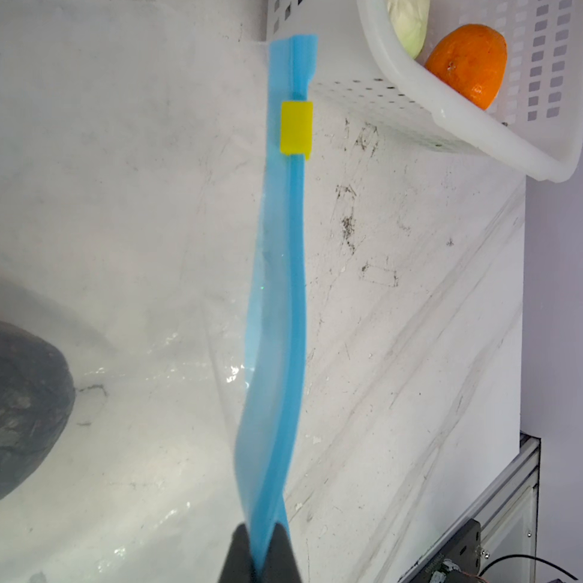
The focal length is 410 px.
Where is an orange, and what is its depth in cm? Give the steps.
Position in the image: (470, 55)
Endpoints: (444, 38), (502, 79)
Size in the image = √((502 − 444)² + (79 − 38)²) = 71 px
Physical size ≈ 5.2 cm
Depth = focal length × physical size ÷ size in the image = 410 × 5.2 ÷ 71 = 30.0 cm
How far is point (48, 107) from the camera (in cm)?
17.8
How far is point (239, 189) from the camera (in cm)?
24.3
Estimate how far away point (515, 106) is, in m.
0.321
